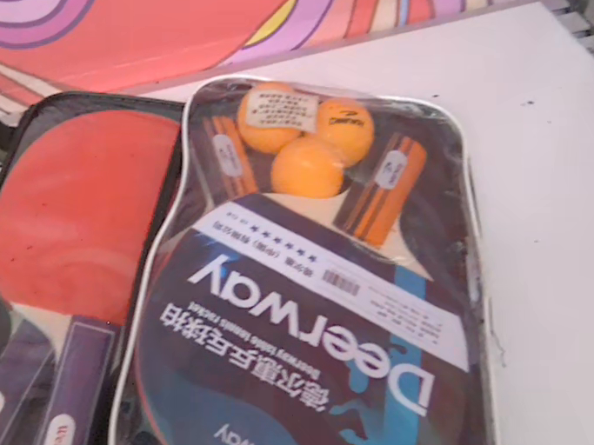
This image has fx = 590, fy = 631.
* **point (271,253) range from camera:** 303 mm
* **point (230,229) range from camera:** 304 mm
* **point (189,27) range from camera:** 477 mm
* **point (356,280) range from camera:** 310 mm
